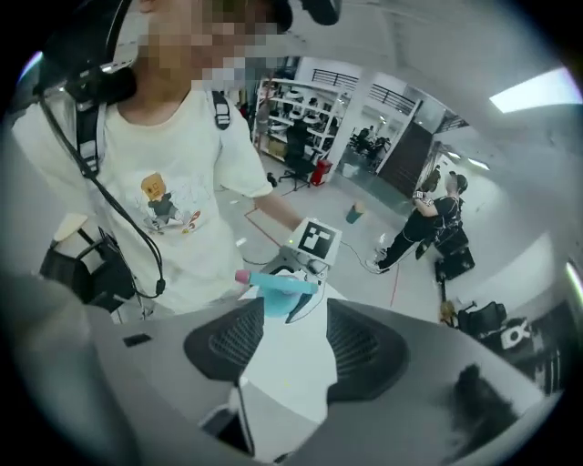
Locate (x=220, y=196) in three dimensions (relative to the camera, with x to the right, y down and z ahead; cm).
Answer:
(-123.4, -63.2, 208.7)

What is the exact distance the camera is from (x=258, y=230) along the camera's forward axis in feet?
6.090

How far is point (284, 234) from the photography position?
1.922 meters

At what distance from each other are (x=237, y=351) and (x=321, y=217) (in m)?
2.377

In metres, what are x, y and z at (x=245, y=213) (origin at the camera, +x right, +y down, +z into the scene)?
(-0.742, -0.309, 1.984)

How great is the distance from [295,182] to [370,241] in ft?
6.082

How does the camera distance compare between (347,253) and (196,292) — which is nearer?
(196,292)

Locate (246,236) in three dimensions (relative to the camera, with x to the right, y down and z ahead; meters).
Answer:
(-0.644, 0.030, 1.766)

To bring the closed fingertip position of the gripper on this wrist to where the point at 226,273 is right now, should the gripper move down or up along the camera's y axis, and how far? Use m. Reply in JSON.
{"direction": "down", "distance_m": 0.081}

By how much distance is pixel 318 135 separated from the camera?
2229mm

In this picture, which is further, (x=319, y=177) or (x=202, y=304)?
(x=319, y=177)

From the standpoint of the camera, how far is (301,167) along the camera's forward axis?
96.56 inches

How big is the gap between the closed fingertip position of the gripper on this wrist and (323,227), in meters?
0.144

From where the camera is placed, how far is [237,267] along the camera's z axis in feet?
1.596

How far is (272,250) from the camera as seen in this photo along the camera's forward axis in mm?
1727

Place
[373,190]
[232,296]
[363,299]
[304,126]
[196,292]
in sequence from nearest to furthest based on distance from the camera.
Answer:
[196,292]
[232,296]
[363,299]
[304,126]
[373,190]

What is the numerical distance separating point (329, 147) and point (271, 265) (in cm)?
317.7

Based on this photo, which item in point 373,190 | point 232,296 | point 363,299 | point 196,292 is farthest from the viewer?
point 373,190

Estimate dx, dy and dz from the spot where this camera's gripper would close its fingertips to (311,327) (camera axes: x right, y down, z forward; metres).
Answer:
(0.092, 0.411, 0.497)

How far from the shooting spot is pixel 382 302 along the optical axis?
164.4 centimetres

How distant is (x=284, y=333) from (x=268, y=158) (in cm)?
356.9

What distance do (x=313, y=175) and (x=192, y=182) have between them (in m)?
2.900

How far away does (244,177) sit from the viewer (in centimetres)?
32.7

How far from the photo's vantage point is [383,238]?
2453 mm

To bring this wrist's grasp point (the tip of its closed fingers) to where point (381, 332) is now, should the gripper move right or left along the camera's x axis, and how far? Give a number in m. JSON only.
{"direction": "right", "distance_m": 0.046}

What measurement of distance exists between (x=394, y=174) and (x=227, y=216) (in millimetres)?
4606

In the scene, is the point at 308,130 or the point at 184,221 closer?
the point at 184,221
